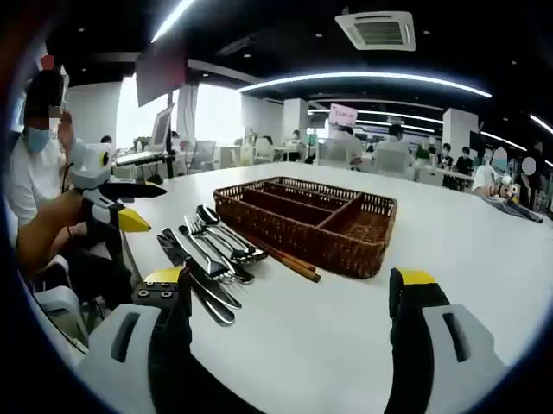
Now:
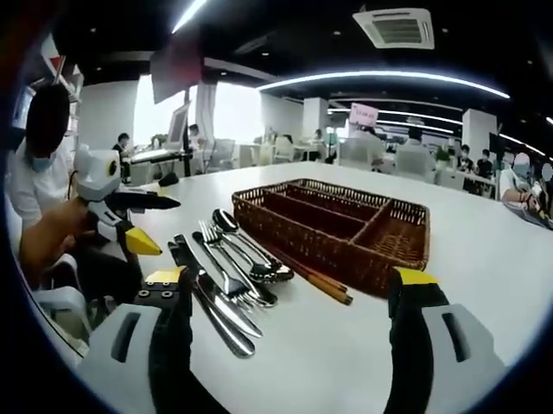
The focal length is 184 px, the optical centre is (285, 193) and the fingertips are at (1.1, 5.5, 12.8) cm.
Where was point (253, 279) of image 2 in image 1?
[233, 261]
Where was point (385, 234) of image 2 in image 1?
[355, 224]
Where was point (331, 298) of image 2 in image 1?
[301, 277]
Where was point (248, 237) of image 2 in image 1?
[228, 228]
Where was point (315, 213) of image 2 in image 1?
[289, 206]
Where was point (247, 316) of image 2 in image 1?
[227, 291]
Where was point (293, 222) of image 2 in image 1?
[268, 212]
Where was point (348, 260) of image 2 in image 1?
[316, 245]
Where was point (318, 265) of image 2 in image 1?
[290, 249]
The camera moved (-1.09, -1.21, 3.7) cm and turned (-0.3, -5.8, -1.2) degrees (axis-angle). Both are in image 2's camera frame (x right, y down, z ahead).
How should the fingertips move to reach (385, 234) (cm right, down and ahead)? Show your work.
Same point in image 1: (355, 224)
Lens distortion: too large to triangulate
Estimated depth ≈ 30.4 cm
Right of the camera ≈ 19.0 cm
Down from the camera ≈ 7.7 cm
Offset = (right, down, depth) - fingertips = (19.0, 7.7, 30.4) - (1.1, 5.5, 12.8) = (17.9, 2.2, 17.6) cm
Between the fingers? no
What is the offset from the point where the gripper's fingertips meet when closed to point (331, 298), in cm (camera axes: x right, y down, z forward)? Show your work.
Same point in image 1: (301, 277)
Lens distortion: too large to triangulate
Estimated depth ≈ 17.8 cm
Right of the camera ≈ 5.2 cm
Down from the camera ≈ 12.0 cm
Offset = (right, down, depth) - fingertips = (5.2, 12.0, 17.8) - (1.1, 5.5, 12.8) = (4.1, 6.5, 5.0) cm
Between the fingers? no
